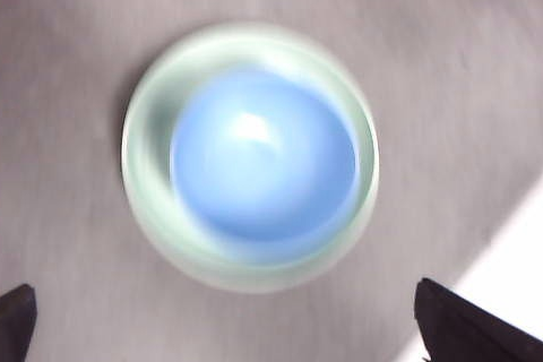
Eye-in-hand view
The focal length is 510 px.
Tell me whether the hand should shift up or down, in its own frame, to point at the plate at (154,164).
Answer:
down
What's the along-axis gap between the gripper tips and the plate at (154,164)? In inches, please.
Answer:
approx. 10.3 inches
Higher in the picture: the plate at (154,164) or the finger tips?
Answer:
the plate at (154,164)
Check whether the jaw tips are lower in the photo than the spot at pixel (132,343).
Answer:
no
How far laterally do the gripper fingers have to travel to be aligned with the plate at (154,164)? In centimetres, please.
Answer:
left by 5.7 centimetres
